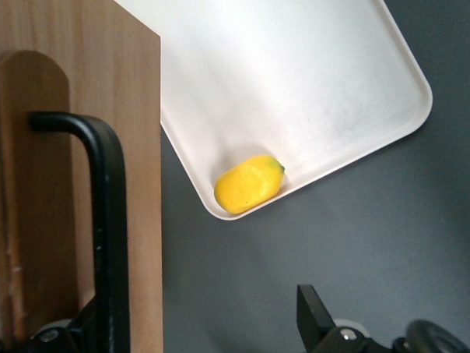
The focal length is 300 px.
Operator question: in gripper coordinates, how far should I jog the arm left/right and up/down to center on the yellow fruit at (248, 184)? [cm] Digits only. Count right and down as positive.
(3.4, -3.6)
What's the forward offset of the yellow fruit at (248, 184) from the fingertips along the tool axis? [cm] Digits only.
16.6
